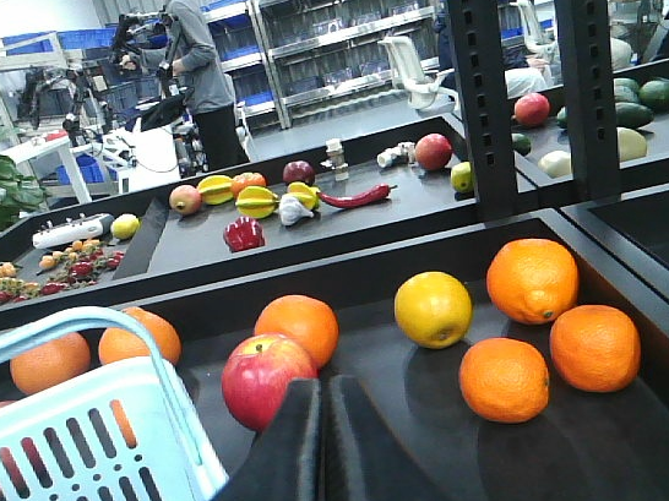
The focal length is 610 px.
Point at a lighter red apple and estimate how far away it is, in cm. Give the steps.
Pixel: (266, 360)
Edges: (229, 408), (296, 343)
Size in the image = √((296 − 229)² + (408 − 343)²) = 93 px
Physical size ≈ 8.9 cm
Depth = focal length × physical size / size in the image = 610 × 8.9 / 93 = 58.4 cm
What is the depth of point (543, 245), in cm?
66.1
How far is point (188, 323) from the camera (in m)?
0.860
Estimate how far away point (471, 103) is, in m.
0.768
